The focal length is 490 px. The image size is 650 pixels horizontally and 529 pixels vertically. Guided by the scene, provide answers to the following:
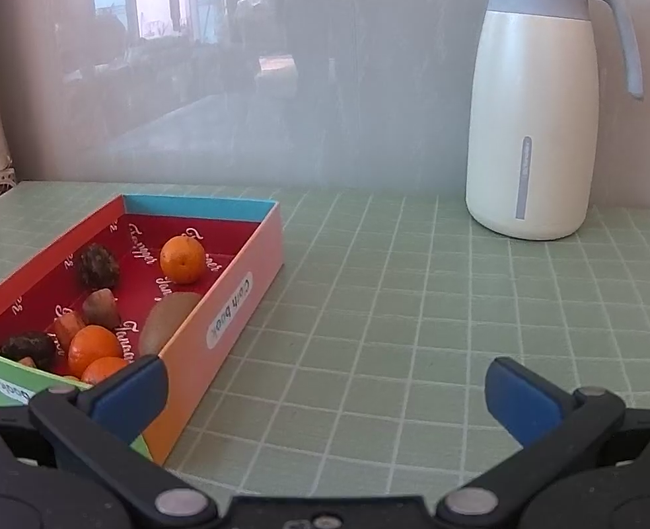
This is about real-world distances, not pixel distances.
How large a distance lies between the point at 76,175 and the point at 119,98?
0.160 meters

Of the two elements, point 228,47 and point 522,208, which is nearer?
point 522,208

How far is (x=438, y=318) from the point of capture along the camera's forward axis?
344 millimetres

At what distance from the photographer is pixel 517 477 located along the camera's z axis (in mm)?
61

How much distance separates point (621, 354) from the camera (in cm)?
28.6

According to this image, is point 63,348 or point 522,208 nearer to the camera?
point 63,348

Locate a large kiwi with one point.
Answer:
(168,328)

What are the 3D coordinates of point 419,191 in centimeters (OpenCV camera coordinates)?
(10.6, -8.1, 54.0)

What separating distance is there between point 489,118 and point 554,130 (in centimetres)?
6.0

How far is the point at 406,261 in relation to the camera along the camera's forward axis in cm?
41.5

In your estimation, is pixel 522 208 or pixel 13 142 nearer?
pixel 522 208

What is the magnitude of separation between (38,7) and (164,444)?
0.678 m

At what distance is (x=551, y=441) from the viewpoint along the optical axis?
7.0 centimetres

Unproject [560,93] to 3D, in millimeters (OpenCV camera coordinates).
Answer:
(198, -142, 361)

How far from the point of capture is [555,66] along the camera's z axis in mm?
353

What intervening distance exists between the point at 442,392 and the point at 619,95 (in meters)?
0.395

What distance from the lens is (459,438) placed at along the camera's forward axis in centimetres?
24.8

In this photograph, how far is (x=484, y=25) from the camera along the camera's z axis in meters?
0.386
